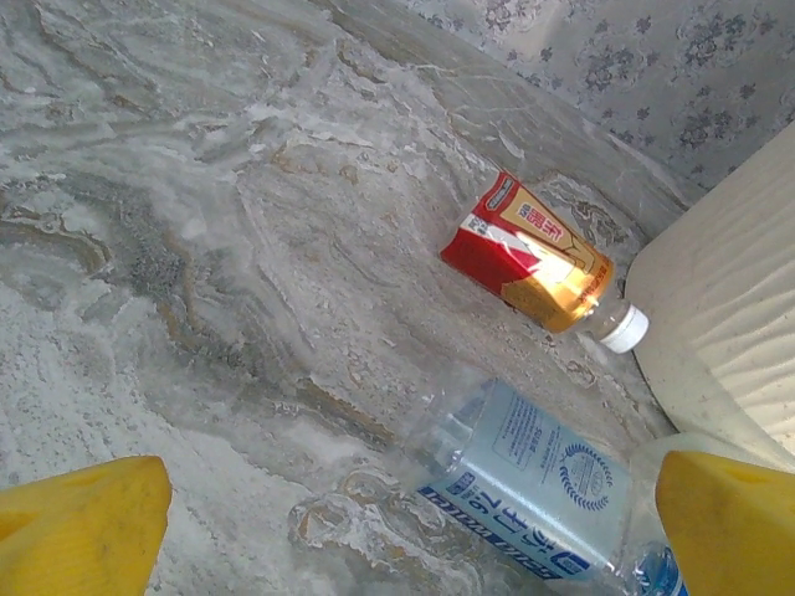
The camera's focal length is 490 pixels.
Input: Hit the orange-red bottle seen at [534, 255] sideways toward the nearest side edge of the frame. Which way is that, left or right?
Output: right
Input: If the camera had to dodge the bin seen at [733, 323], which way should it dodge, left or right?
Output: left
